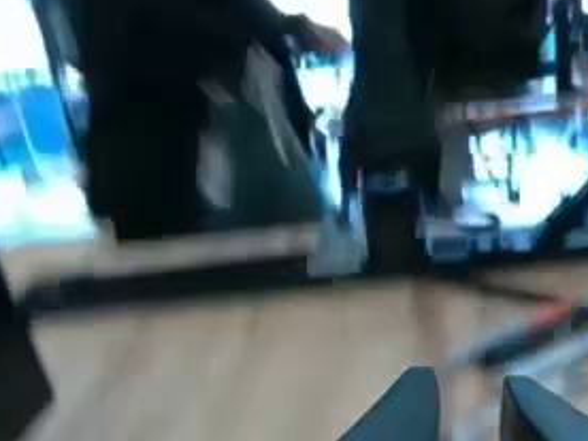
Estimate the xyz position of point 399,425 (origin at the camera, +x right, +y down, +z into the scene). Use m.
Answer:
(0.013, 0.024, 0.080)

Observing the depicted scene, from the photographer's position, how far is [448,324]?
53.9 cm

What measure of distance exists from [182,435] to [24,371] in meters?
0.12

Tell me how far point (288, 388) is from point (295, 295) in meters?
0.17

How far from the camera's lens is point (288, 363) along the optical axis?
52.9 cm

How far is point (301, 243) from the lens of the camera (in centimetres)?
72.2

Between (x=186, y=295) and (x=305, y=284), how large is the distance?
0.378ft

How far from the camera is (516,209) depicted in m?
0.65

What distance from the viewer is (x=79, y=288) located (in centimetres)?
72.8

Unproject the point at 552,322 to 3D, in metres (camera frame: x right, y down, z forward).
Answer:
(0.193, 0.076, 0.490)

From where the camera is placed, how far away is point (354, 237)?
70.0cm

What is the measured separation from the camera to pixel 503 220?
636 mm

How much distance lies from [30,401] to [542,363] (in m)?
0.32

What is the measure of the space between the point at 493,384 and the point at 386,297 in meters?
0.18

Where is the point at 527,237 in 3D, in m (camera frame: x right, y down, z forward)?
(0.213, 0.015, 0.610)

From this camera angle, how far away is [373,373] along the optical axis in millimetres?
489

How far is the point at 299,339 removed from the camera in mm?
566

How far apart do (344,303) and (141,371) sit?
7.01 inches
